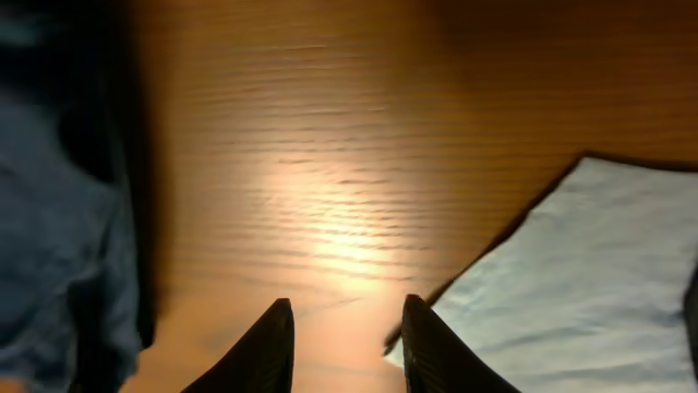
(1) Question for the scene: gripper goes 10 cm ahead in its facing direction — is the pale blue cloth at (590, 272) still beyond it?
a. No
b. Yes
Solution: a
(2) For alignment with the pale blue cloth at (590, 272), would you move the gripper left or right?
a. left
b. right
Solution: b
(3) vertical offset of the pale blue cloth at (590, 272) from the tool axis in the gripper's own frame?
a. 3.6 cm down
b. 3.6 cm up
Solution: a
